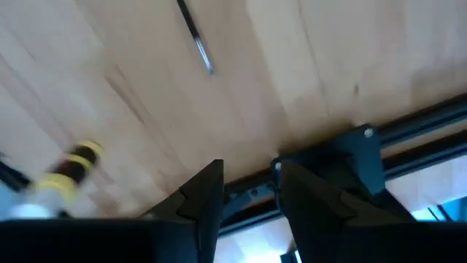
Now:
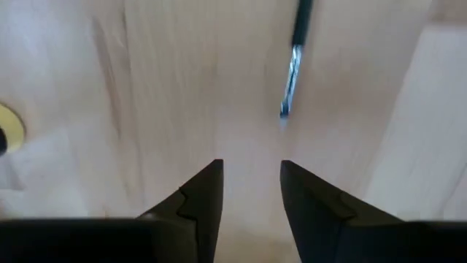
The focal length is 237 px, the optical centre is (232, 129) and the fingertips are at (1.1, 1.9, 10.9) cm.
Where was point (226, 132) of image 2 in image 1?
[191, 96]
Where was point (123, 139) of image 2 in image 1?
[147, 126]
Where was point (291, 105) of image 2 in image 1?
[212, 67]
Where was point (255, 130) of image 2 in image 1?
[203, 87]
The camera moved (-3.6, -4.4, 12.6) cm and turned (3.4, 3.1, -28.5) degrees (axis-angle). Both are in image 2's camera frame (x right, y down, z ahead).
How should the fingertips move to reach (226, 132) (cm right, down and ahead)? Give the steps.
In image 1: (191, 96)
Lens distortion: small
With the camera's turn undone = (191, 96) rotated by (-3.4, -3.1, 28.5) degrees = (196, 91)
Disparity in y = 91 − 132 = -41 px
Pixels from centre = 91 − 129 = -38 px
Depth = (focal length × move down − pixels from centre × move ahead) / disparity = (237 × (-4.4) − (-38) × 12.6) / (-41) = (-1042.8 − (-478.8)) / (-41) = -564 / (-41) = 13.8 cm
Right of the camera = (x − centre x) × depth / focal length = (226 − 232) × 13.8 / 237 = -0.3 cm
Down from the camera = (y − centre y) × depth / focal length = (132 − 129) × 13.8 / 237 = 0.2 cm
From the fingertips = (right, down, depth) − fingertips = (-0.3, 0.2, 13.8) − (1.1, 1.9, 10.9) = (-1.4, -1.7, 2.9) cm
Between the fingers? no
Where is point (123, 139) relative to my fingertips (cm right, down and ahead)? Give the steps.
In image 1: (147, 126)
Lens distortion: small
With the camera's turn undone = (147, 126) rotated by (-3.4, -3.1, 28.5) degrees = (142, 96)
Disparity in y = 96 − 139 = -43 px
Pixels from centre = 96 − 129 = -33 px
Depth = (focal length × move down − pixels from centre × move ahead) / disparity = (237 × (-4.4) − (-33) × 12.6) / (-43) = (-1042.8 − (-415.8)) / (-43) = -627 / (-43) = 14.6 cm
Right of the camera = (x − centre x) × depth / focal length = (123 − 232) × 14.6 / 237 = -6.7 cm
Down from the camera = (y − centre y) × depth / focal length = (139 − 129) × 14.6 / 237 = 0.6 cm
From the fingertips = (right, down, depth) − fingertips = (-6.7, 0.6, 14.6) − (1.1, 1.9, 10.9) = (-7.8, -1.3, 3.7) cm
Between the fingers? no
